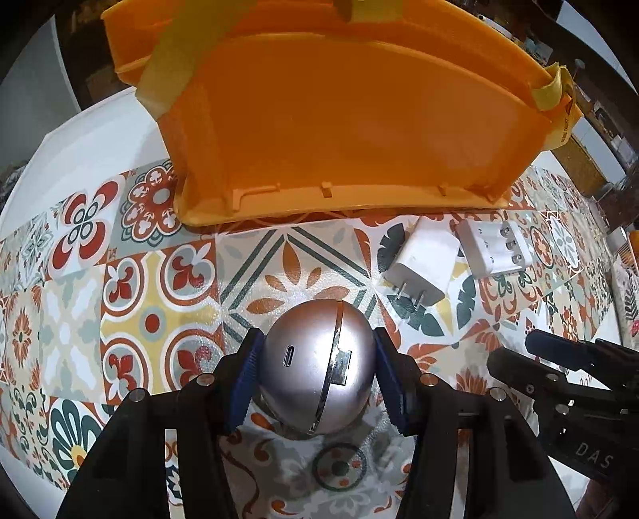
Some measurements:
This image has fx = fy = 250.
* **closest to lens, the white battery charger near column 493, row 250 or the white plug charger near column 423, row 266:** the white plug charger
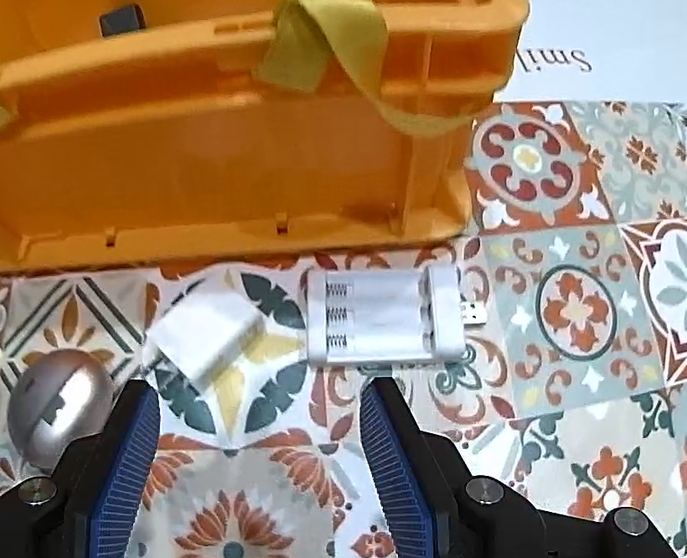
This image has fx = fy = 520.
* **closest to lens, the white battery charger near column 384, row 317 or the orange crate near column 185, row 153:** the orange crate
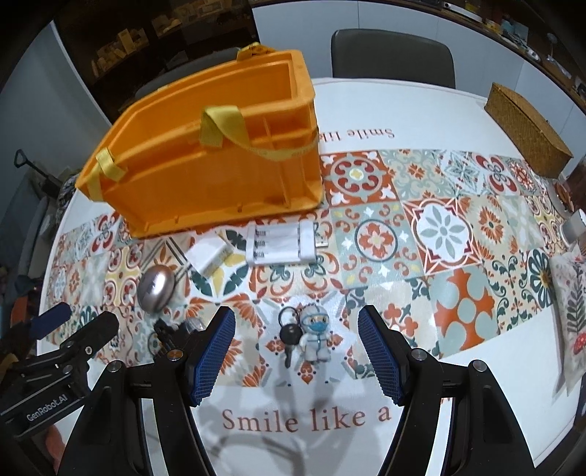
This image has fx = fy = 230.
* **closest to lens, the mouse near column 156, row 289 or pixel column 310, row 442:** pixel column 310, row 442
